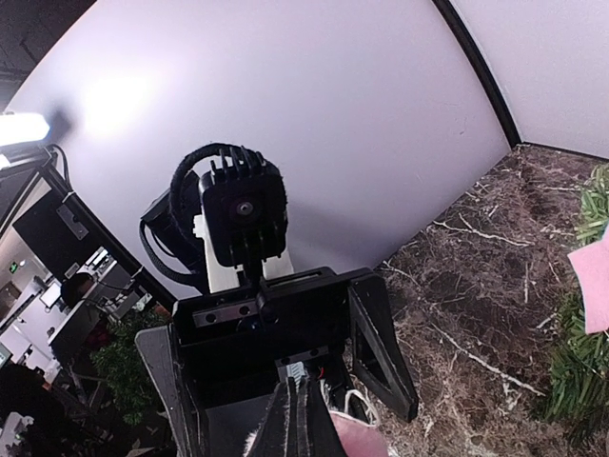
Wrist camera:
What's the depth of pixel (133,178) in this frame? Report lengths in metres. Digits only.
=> 0.668
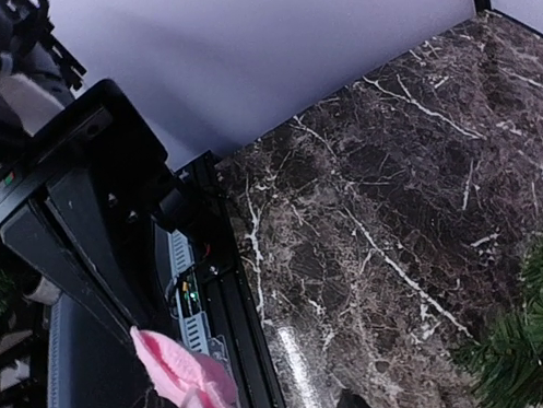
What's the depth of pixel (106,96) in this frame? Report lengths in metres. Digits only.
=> 0.137
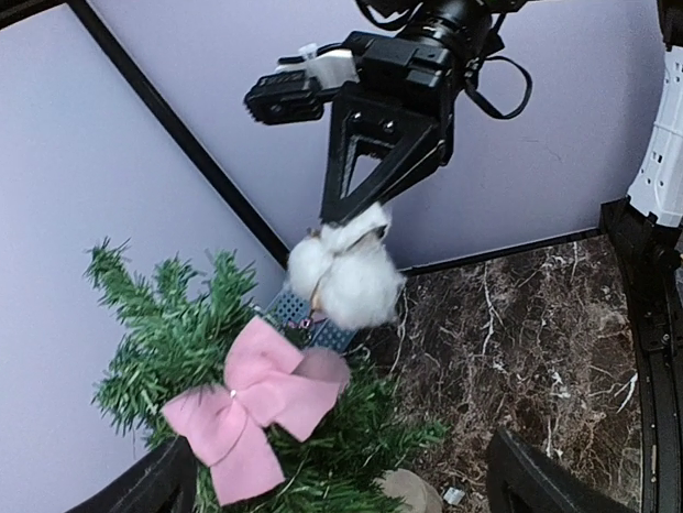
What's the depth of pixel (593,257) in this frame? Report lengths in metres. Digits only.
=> 0.513
